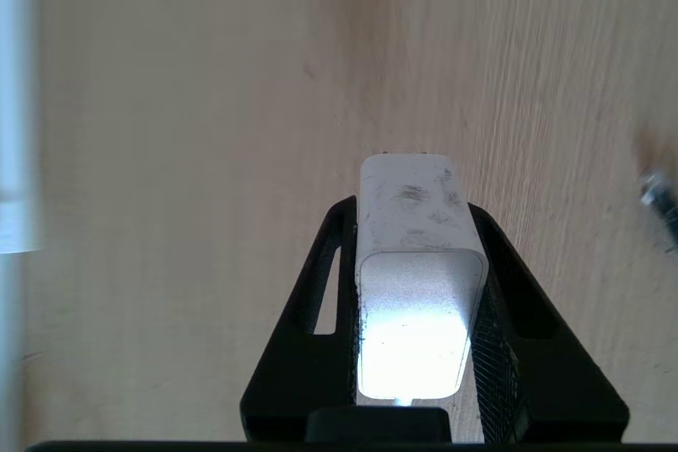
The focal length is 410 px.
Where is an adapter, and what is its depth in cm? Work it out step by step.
Location: (419, 251)
Endpoints: (356, 275), (486, 275)
Span in pixels = 486 - 356 = 130 px
True span ≈ 2.9 cm
Distance from the camera = focal length * true span / span in pixels = 410 * 2.9 / 130 = 9.1 cm
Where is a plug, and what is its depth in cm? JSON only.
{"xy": [660, 191], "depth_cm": 18.9}
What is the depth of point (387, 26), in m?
0.177
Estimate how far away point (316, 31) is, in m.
0.178
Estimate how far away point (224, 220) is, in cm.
19.4
